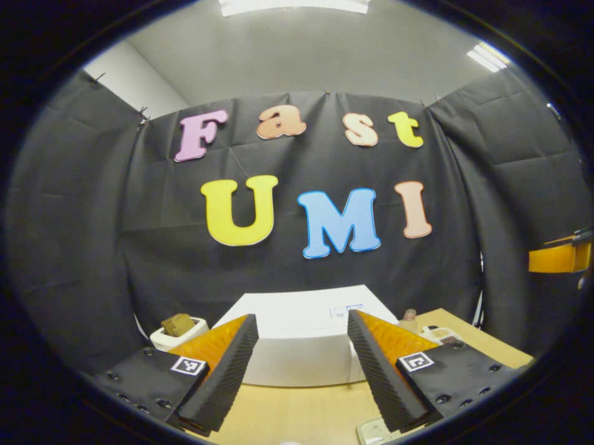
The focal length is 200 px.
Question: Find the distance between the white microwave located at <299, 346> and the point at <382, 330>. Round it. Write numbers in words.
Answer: Thirty-four centimetres

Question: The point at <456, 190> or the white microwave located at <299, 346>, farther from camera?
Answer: The point at <456, 190>

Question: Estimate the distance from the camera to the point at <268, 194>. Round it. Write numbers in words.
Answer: Eighty-six centimetres

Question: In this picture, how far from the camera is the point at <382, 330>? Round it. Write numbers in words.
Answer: Ten centimetres

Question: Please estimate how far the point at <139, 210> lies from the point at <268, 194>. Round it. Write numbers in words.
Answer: Sixty-seven centimetres

